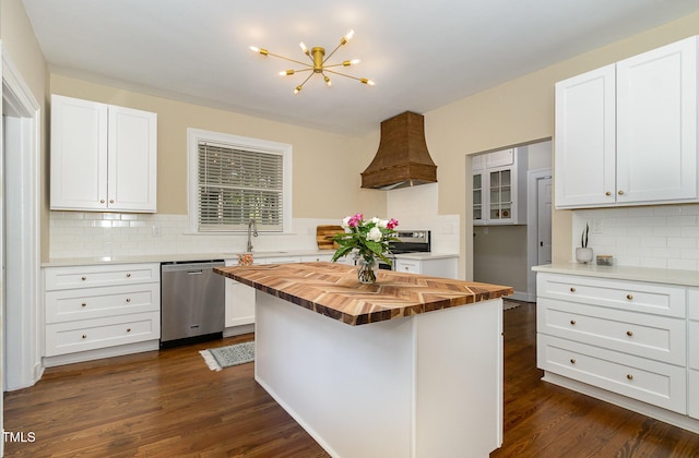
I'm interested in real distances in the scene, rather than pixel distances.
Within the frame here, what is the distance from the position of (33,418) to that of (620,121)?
4.39 meters

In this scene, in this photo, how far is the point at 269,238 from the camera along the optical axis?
15.1ft

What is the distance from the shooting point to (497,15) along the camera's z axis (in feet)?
7.89

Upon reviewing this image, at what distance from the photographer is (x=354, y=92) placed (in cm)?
370

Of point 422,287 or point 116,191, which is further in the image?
point 116,191

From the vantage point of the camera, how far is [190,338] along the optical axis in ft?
11.7

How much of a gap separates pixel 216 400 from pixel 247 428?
0.44 meters

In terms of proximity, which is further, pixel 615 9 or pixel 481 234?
pixel 481 234

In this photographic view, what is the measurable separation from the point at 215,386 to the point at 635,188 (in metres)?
3.38

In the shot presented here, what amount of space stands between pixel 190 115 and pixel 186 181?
799 mm

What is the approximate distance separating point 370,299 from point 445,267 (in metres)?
2.92

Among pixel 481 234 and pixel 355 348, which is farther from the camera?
pixel 481 234

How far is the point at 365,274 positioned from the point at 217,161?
319 centimetres

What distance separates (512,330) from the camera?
390 centimetres

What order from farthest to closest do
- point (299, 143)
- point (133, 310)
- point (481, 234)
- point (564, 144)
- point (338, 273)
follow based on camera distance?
point (481, 234) → point (299, 143) → point (133, 310) → point (564, 144) → point (338, 273)

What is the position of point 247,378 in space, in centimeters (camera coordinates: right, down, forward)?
(-82, 120, 271)

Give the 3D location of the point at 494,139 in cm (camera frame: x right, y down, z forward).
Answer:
(158, -98, 369)

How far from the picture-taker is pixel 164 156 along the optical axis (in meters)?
3.86

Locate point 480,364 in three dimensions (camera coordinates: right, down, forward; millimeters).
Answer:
(631, 658, 1636)

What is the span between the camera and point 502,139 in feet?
11.8

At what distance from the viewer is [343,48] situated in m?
2.82

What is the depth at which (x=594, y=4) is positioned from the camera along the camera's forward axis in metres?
2.30

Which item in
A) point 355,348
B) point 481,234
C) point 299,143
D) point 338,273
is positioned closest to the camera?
point 355,348
